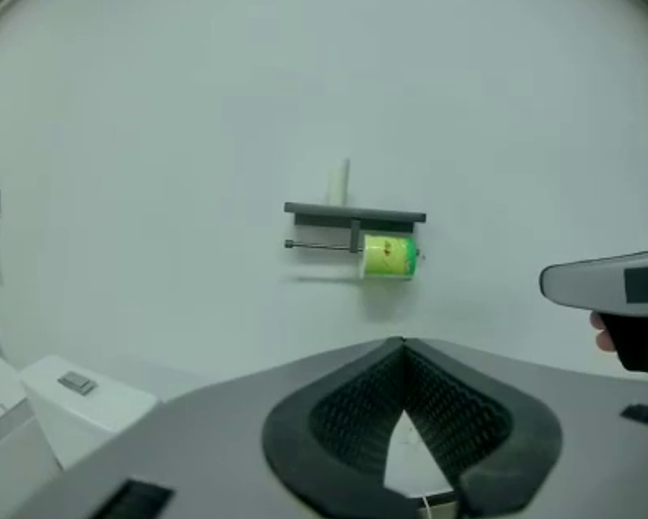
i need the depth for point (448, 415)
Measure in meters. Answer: 0.075m
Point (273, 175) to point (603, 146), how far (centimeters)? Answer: 102.4cm
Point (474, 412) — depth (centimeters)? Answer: 6.1cm
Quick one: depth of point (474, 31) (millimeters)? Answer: 434mm
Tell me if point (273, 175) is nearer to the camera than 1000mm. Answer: yes
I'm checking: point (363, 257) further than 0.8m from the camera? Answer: no
